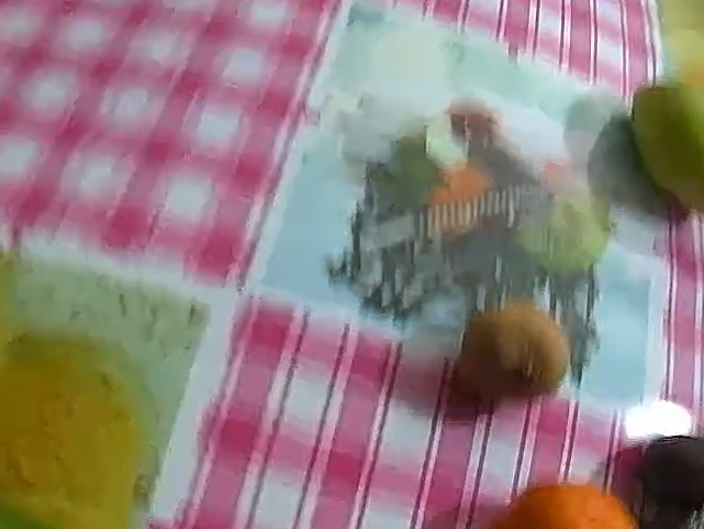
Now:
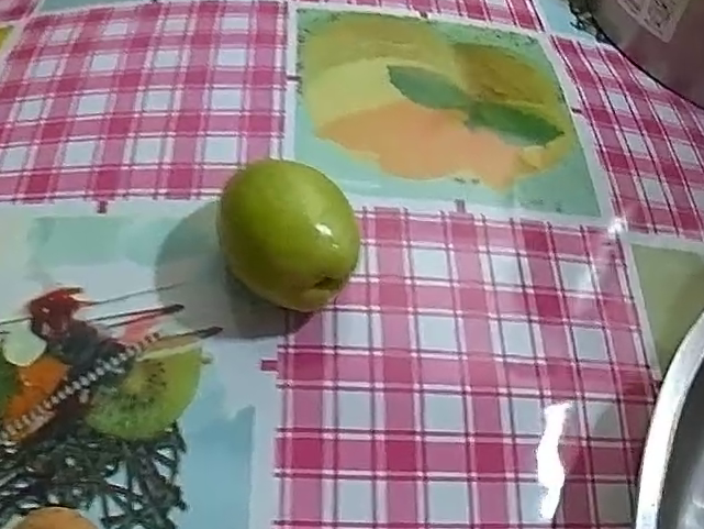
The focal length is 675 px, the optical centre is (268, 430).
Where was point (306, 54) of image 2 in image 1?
[662, 4]
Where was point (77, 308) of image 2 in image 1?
[497, 132]
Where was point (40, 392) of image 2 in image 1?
[464, 196]
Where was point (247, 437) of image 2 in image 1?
[645, 302]
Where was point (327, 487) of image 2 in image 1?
[697, 368]
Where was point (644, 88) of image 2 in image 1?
out of view
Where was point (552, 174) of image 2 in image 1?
out of view
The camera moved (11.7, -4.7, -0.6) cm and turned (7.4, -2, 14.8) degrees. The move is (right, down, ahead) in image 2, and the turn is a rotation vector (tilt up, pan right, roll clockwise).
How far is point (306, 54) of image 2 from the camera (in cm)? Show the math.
Match in image 1: (662, 4)
Lens distortion: too large to triangulate
Estimated depth ≈ 24.5 cm
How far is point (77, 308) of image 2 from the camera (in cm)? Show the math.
Match in image 1: (497, 132)
Lens distortion: too large to triangulate
Estimated depth ≈ 20.6 cm
